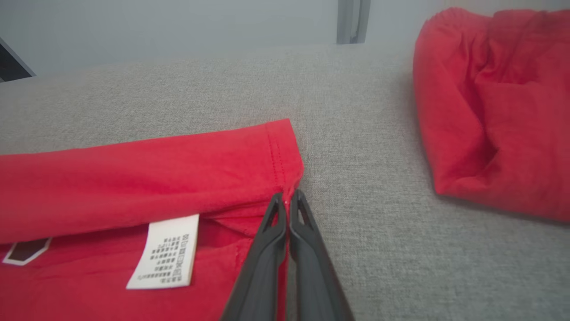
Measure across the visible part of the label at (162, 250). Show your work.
Physical size ≈ 3.3 cm
Endpoints: (157, 288), (168, 219)
Size in the image = √((168 − 157)² + (288 − 219)²) = 70 px
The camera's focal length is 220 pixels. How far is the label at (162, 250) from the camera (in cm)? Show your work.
Depth = focal length × physical size / size in the image = 220 × 3.3 / 70 = 10.4 cm
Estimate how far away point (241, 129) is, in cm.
15.9
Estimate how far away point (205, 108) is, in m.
0.201
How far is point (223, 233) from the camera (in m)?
0.114
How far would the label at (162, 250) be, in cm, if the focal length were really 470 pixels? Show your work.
Depth = focal length × physical size / size in the image = 470 × 3.3 / 70 = 22.2 cm
